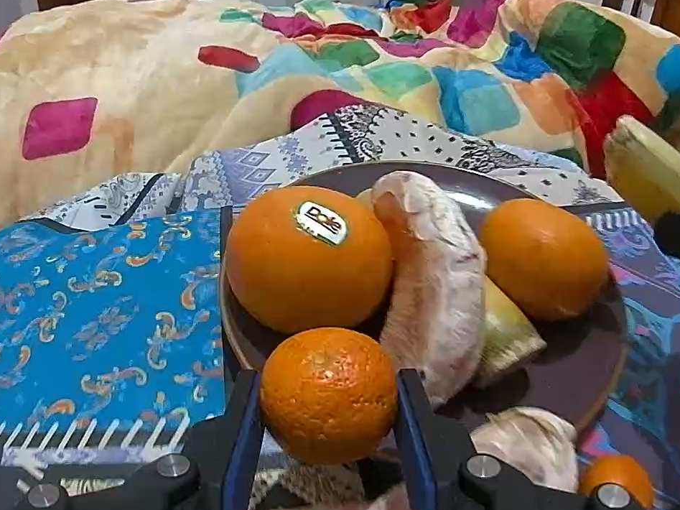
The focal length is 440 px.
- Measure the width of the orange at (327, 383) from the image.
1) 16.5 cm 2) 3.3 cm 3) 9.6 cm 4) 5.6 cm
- 2
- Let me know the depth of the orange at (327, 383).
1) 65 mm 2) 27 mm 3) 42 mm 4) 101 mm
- 4
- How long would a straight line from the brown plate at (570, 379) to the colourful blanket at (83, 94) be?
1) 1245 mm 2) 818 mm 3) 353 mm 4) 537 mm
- 4
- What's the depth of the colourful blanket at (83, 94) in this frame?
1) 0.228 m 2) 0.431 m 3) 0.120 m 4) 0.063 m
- 2
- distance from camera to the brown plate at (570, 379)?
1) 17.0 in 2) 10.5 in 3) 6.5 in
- 3
